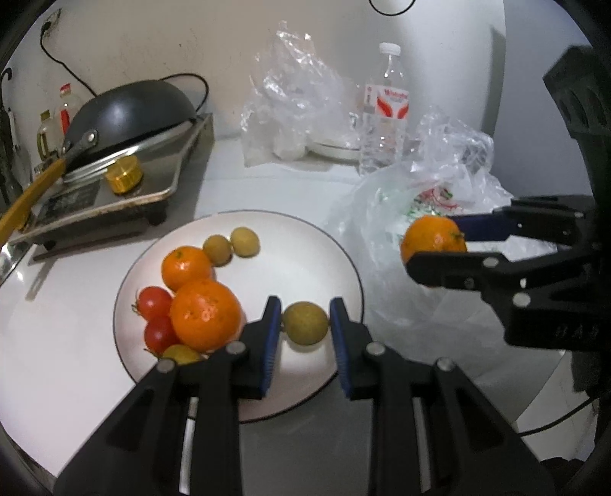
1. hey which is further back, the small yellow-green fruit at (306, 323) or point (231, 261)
point (231, 261)
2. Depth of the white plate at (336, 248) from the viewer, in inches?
7.0 inches
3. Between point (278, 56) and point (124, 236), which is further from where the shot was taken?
point (278, 56)
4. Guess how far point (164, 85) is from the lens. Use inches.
11.9 inches
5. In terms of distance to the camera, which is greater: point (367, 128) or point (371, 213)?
point (367, 128)
